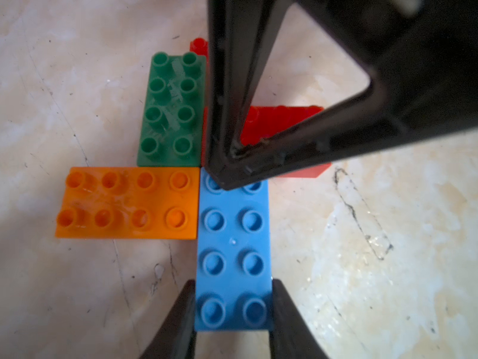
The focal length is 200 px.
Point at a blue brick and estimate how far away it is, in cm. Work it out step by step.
Position in the image: (234, 293)
Opposite edges: (197, 249), (269, 249)
Size in the image = 269 - 197 = 72 px
Real size ≈ 3.0 cm
Depth = focal length × real size / size in the image = 200 × 3.0 / 72 = 8.3 cm
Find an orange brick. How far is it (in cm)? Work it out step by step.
Position in the image: (118, 202)
Opposite edges: (62, 202), (197, 203)
Size in the image = √((197 - 62)² + (203 - 202)²) = 135 px
Real size ≈ 6.0 cm
Depth = focal length × real size / size in the image = 200 × 6.0 / 135 = 8.9 cm
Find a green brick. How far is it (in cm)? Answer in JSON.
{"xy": [172, 125], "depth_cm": 10.0}
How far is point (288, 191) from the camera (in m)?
0.131
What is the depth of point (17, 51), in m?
0.165
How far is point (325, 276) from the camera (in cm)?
11.8
